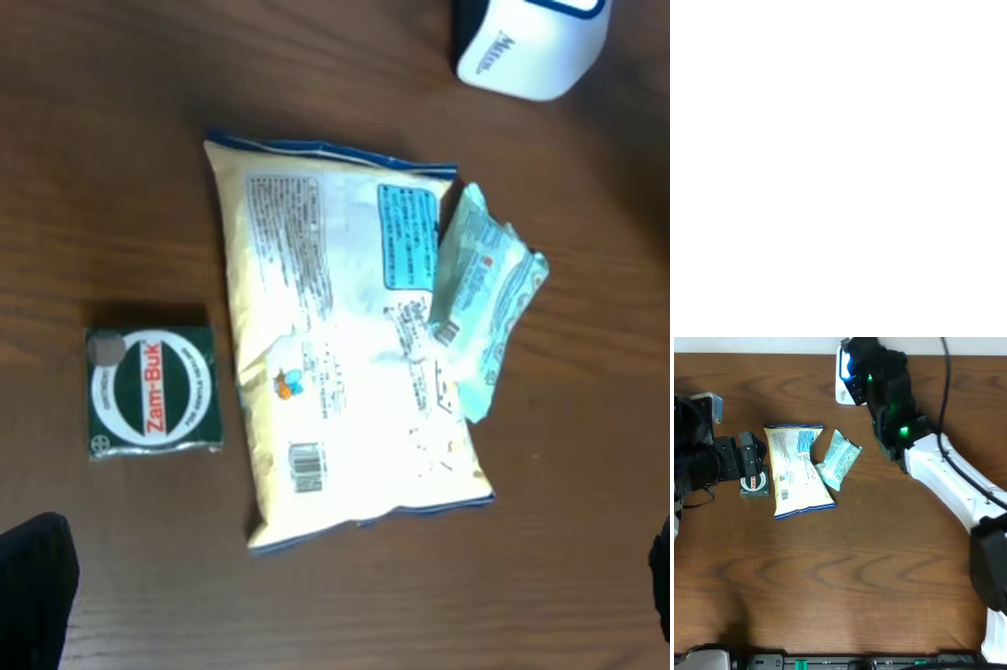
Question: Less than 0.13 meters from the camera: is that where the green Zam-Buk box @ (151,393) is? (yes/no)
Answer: no

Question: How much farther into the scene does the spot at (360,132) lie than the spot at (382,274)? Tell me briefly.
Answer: Depth difference is 0.091 meters.

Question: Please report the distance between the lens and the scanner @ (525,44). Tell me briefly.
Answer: It's 0.378 meters away.

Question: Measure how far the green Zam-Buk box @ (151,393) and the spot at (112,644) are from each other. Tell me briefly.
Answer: It's about 0.123 meters.

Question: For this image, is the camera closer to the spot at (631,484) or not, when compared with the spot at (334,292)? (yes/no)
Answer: no

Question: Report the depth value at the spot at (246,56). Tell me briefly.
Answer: Maybe 0.369 meters.

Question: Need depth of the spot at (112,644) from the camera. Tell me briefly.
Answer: Around 0.294 meters.

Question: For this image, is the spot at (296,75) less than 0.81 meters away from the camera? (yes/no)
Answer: yes

